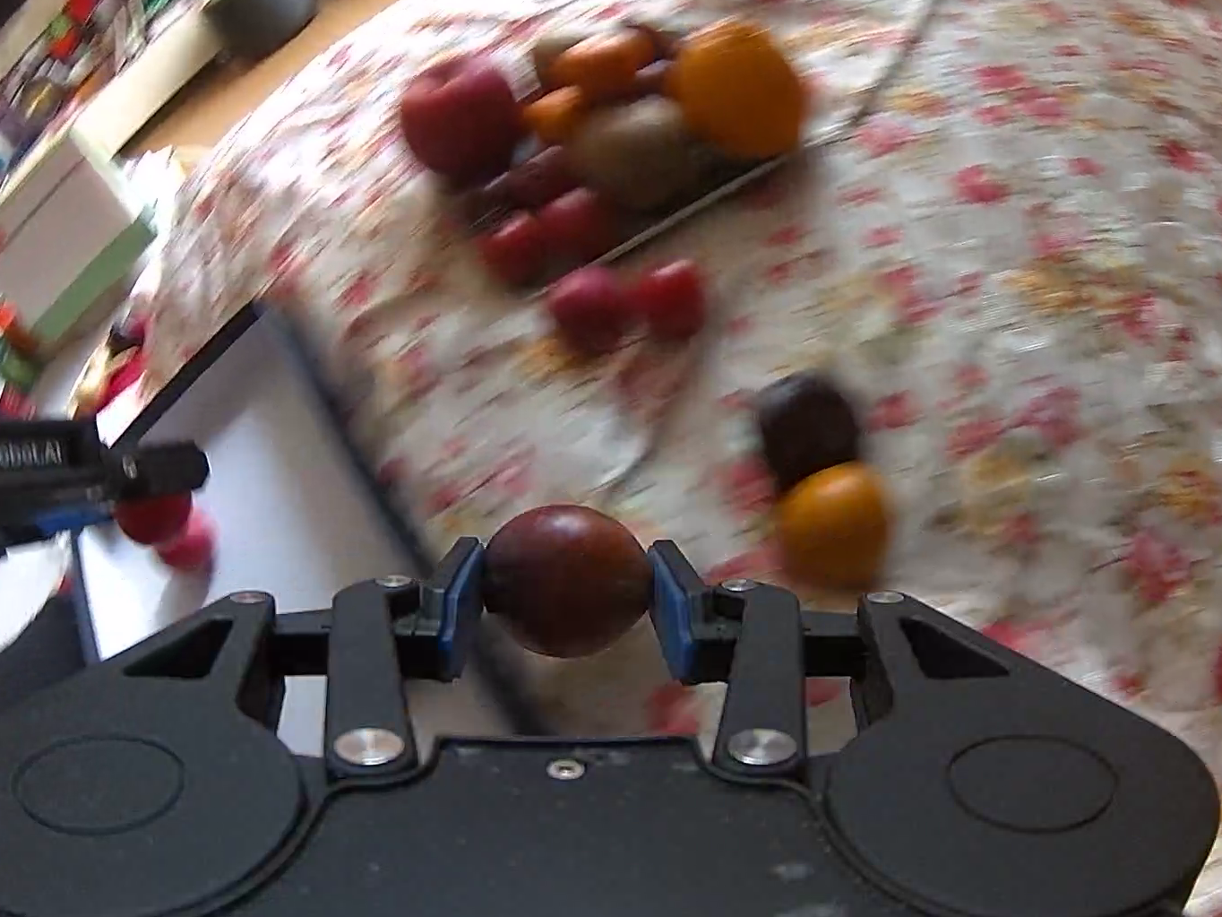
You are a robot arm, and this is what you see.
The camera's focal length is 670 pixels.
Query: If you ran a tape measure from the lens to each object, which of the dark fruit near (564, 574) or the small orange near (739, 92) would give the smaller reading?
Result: The dark fruit.
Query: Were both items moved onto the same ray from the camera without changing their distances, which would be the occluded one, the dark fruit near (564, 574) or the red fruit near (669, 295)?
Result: The red fruit.
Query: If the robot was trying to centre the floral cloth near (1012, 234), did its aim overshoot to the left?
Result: Yes.
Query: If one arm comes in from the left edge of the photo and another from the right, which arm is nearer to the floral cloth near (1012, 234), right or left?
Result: Right.
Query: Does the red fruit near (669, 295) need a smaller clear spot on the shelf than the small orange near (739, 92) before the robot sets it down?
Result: Yes.
